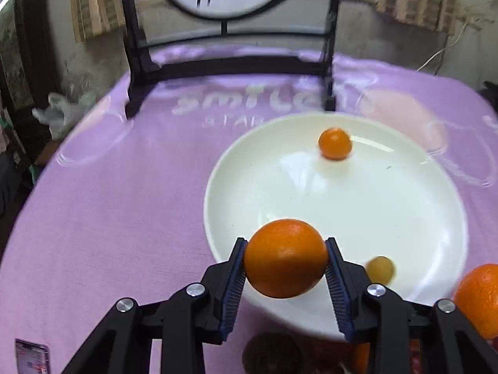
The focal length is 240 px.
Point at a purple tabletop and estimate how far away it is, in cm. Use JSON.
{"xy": [104, 209], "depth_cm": 22.0}
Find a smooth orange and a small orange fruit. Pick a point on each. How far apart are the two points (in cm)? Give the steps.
Smooth orange: pixel (285, 258), depth ≈ 9.6 cm
Small orange fruit: pixel (334, 144), depth ≈ 26.4 cm
Offset in the image plane ≈ 9.5 cm
Depth offset = 26.4 - 9.6 = 16.8 cm
Straight-line distance = √(offset in the image plane² + depth offset²) = √(9.5² + 16.8²) = 19.3 cm
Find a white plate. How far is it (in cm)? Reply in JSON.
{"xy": [249, 178], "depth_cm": 24.9}
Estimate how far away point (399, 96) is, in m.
0.376
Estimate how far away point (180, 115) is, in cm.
33.1
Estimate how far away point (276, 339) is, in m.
0.145
